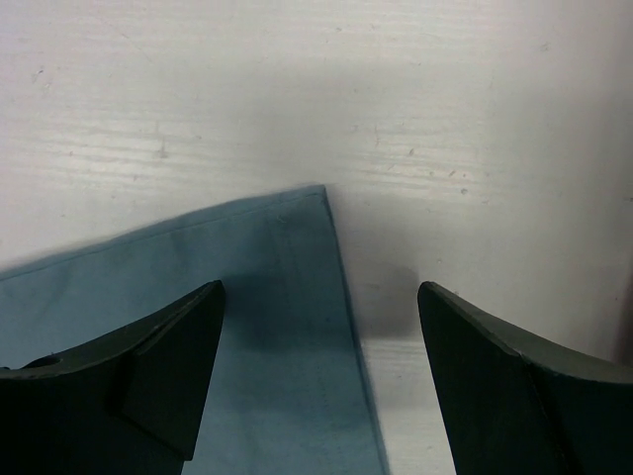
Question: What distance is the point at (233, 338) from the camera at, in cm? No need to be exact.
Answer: Roughly 16 centimetres from the viewpoint.

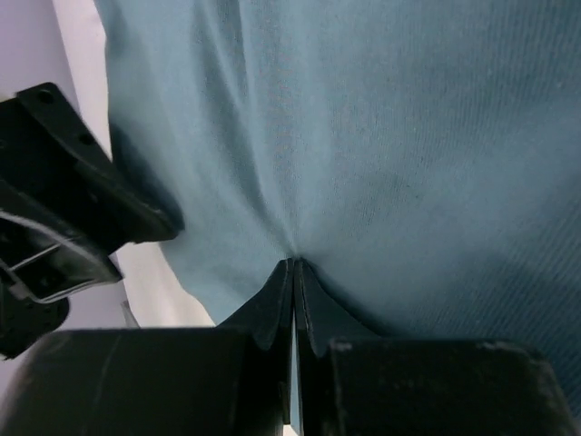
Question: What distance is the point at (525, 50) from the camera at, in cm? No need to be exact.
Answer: Roughly 7 centimetres from the viewpoint.

